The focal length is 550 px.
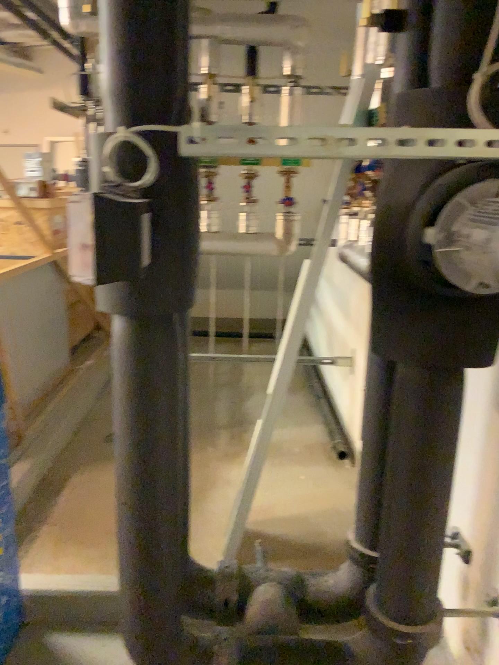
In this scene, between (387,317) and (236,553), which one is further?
(236,553)

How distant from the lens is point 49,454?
10.1 ft

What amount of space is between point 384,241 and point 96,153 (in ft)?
1.90

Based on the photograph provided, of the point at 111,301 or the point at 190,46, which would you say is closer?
the point at 111,301

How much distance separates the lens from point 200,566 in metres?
1.95

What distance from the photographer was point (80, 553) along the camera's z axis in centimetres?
233

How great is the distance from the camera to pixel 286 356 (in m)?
2.11

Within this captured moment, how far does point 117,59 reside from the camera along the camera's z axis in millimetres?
1022

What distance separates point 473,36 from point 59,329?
4.11 meters

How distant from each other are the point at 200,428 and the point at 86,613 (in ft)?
5.47

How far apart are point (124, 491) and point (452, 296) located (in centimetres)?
81

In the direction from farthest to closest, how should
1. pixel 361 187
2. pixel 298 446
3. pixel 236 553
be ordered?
pixel 298 446 > pixel 236 553 > pixel 361 187

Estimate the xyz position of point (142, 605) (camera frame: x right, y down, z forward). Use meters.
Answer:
(-0.26, 0.68, 1.33)

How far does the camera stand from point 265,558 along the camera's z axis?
91.0 inches

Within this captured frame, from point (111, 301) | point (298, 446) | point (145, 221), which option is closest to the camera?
point (145, 221)

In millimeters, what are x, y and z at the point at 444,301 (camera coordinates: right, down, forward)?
(390, -47, 1097)

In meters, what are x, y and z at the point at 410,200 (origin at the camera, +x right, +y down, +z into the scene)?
(0.31, -0.24, 1.04)

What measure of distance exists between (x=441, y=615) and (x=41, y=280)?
3.55 metres

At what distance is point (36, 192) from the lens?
4414mm

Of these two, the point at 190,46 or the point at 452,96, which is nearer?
the point at 452,96

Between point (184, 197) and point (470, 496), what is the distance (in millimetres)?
1221

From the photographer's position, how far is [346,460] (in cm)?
326

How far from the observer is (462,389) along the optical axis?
5.16ft
